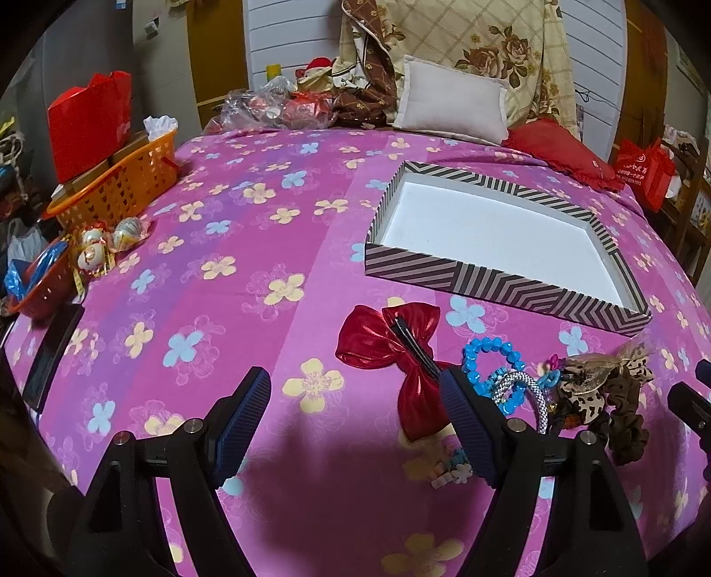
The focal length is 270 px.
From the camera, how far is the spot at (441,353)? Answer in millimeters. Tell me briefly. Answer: The spot at (441,353) sits 192 mm from the camera.
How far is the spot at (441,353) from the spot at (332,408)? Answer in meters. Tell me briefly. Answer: From the spot at (441,353) to the spot at (332,408) it is 0.087 m.
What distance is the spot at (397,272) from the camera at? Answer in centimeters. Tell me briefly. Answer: The spot at (397,272) is at a depth of 23.2 cm.
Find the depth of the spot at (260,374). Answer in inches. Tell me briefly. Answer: The depth of the spot at (260,374) is 4.0 in.
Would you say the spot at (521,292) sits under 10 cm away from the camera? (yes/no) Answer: No
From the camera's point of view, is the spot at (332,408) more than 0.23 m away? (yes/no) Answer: No
